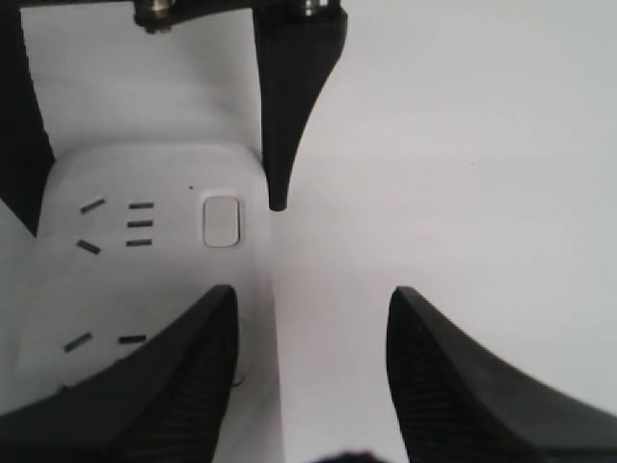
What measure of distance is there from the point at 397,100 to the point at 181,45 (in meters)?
0.10

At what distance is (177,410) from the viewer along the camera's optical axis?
6.2 centimetres

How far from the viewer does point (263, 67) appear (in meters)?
0.13

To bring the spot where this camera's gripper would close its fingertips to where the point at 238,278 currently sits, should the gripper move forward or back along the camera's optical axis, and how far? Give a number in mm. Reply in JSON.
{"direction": "forward", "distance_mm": 27}

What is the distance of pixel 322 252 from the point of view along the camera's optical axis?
0.18 metres

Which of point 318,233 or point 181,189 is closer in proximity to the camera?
point 181,189

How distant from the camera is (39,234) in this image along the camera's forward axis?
0.14 meters

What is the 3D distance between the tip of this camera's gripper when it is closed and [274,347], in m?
0.03

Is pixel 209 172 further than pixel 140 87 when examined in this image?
No

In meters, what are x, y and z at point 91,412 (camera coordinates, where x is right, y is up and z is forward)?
(-0.028, -0.025, 0.061)

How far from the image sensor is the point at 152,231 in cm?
14.9

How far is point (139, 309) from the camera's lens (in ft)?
0.46

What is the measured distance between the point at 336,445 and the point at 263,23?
13.0 centimetres

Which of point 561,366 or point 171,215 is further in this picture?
point 561,366

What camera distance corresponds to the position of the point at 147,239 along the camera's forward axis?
14.8cm

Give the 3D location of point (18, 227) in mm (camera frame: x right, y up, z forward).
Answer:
(-103, -5, 170)

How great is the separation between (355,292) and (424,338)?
0.09 m

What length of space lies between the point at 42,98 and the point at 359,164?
0.13m

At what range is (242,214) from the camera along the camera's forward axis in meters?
0.16

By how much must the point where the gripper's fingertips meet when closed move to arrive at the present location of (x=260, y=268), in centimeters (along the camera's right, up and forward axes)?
(-1.7, 1.6, 3.0)

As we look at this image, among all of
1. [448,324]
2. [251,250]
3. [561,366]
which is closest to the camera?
[448,324]

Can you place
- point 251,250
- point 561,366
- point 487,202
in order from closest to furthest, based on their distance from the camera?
point 251,250, point 561,366, point 487,202

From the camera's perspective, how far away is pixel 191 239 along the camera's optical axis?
150 millimetres

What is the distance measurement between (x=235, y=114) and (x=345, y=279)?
84 mm

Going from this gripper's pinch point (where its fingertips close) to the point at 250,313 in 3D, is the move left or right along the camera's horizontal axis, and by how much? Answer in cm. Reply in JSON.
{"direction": "left", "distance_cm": 1.9}

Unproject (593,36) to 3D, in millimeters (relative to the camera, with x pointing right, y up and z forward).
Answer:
(148, 92, 249)

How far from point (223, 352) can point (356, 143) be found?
13.4cm
